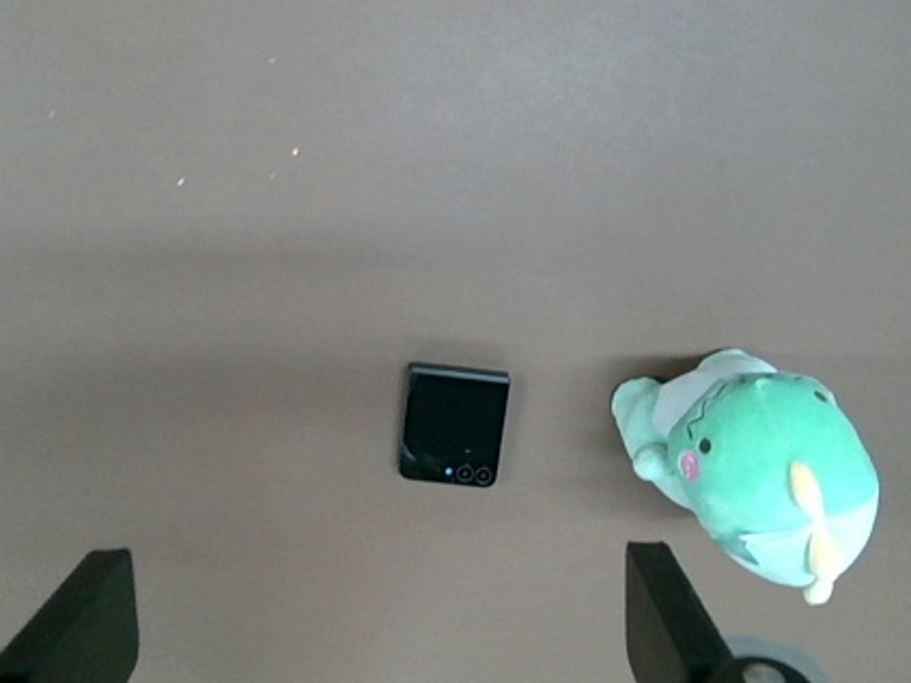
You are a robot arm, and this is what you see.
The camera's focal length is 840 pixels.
[request] Hmm, which would you say is smaller in real life, the green plush toy or the black phone?
[reply] black phone
[request] Pick the green plush toy as your reference: is the black phone to the left or to the right in the frame?
[reply] left
